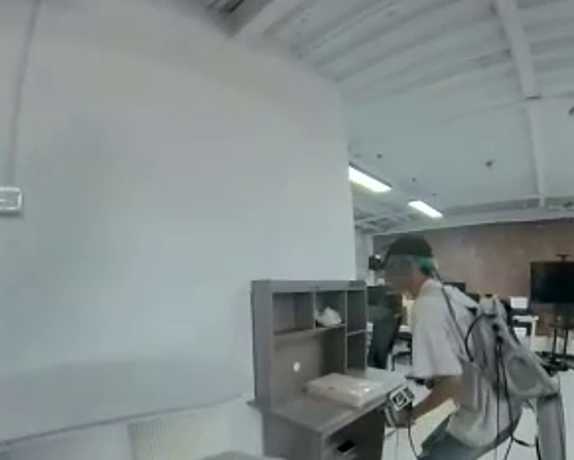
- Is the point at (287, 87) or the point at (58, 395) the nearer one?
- the point at (58, 395)
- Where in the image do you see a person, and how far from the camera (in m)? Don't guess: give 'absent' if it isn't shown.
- (456, 366), 0.9 m
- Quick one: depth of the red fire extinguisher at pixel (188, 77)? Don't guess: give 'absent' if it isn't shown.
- absent
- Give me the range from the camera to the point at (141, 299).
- 1.0 m
